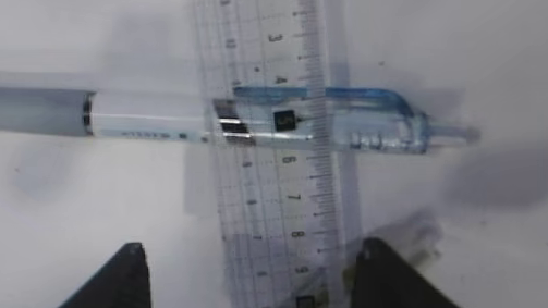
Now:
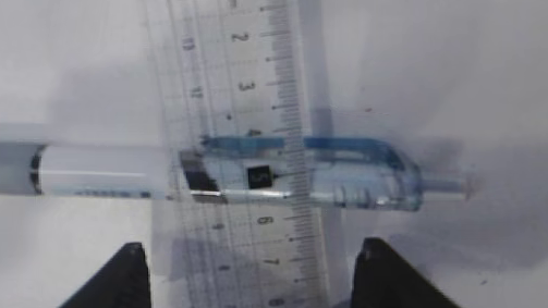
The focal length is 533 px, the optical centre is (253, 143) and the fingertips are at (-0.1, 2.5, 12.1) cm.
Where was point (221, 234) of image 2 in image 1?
[249, 172]
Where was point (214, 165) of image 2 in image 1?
[244, 110]
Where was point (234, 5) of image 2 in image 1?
out of view
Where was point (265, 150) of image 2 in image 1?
[290, 97]
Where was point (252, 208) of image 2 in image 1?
[277, 149]
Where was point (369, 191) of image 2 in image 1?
[382, 134]
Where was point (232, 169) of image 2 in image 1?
[260, 113]
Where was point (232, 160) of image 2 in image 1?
[260, 106]
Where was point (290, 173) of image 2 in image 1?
[312, 117]
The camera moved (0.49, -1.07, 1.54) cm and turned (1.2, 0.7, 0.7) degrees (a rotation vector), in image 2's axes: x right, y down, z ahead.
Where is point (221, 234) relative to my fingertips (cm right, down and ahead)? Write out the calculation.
Match in image 1: (249, 172)
Lens distortion: small
Without the rotation = (249, 172) rotated by (-1.2, -0.7, -0.7) degrees = (243, 183)
Shift in y = 183 - 234 = -51 px
Pixels from centre = 183 - 143 = 40 px
Depth = (focal length * move down - pixels from centre * move ahead) / shift = (533 * (-1.07) - 40 * 1.54) / (-51) = (-570.31 - 61.6) / (-51) = -631.91 / (-51) = 12.4 cm
Right of the camera = (x - centre x) * depth / focal length = (221 - 253) * 12.4 / 533 = -0.7 cm
Down from the camera = (y - centre y) * depth / focal length = (234 - 143) * 12.4 / 533 = 2.1 cm
From the fingertips = (right, down, depth) - fingertips = (-0.7, 2.1, 12.4) - (-0.1, 2.5, 12.1) = (-0.6, -0.4, 0.3) cm
Is that point where the fingertips would close? yes
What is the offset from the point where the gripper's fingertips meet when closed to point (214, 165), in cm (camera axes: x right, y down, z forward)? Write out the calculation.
Match in image 1: (244, 110)
Lens distortion: small
Without the rotation = (244, 110) rotated by (-1.2, -0.7, -0.7) degrees = (237, 121)
Shift in y = 121 - 165 = -44 px
Pixels from centre = 121 - 143 = -22 px
Depth = (focal length * move down - pixels from centre * move ahead) / shift = (533 * (-1.07) - (-22) * 1.54) / (-44) = (-570.31 - (-33.88)) / (-44) = -536.43 / (-44) = 12.2 cm
Right of the camera = (x - centre x) * depth / focal length = (214 - 253) * 12.2 / 533 = -0.9 cm
Down from the camera = (y - centre y) * depth / focal length = (165 - 143) * 12.2 / 533 = 0.5 cm
From the fingertips = (right, down, depth) - fingertips = (-0.9, 0.5, 12.2) - (-0.1, 2.5, 12.1) = (-0.8, -2.0, 0.1) cm
Is that point where the fingertips would close? no
